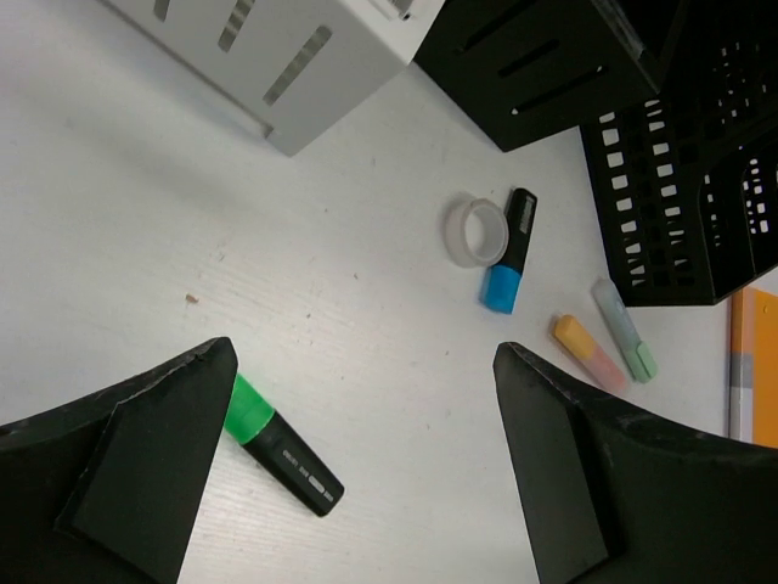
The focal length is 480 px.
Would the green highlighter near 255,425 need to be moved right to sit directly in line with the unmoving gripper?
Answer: yes
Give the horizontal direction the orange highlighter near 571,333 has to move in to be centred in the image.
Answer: left
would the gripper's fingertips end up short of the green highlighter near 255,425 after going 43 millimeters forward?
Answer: no
